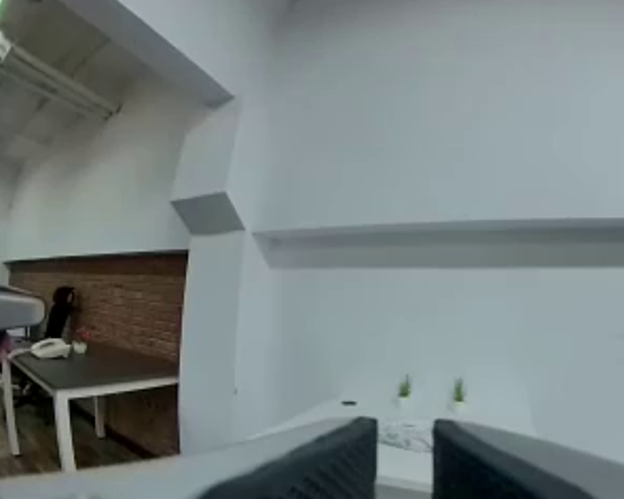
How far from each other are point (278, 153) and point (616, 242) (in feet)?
5.269

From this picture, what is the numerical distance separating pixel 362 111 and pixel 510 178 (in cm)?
75.4

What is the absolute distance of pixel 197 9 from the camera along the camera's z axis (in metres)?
1.377

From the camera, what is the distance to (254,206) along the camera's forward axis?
162.3cm

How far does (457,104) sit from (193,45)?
4.051 feet

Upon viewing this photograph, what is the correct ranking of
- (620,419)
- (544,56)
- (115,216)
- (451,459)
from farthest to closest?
(115,216), (544,56), (620,419), (451,459)

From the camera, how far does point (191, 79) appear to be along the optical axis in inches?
60.14

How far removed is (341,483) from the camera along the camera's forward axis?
0.291 feet

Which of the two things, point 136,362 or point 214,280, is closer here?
point 214,280

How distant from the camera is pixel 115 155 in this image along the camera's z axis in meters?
2.792

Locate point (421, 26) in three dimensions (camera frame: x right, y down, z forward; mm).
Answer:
(493, -1154, 1379)

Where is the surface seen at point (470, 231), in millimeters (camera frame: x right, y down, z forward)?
(648, -80, 1203)

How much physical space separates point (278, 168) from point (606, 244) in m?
1.525

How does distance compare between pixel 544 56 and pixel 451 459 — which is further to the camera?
pixel 544 56

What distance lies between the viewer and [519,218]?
0.970 metres

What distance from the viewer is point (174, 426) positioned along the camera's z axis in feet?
6.442

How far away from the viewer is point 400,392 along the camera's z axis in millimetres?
1178

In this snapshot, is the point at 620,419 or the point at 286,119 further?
the point at 286,119

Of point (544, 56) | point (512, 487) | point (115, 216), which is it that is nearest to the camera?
point (512, 487)

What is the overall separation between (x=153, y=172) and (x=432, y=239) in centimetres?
203.7

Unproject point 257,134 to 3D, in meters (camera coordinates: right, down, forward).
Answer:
(-0.299, -0.592, 1.660)

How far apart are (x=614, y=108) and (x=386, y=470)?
1.510 metres

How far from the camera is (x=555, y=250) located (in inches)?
39.62
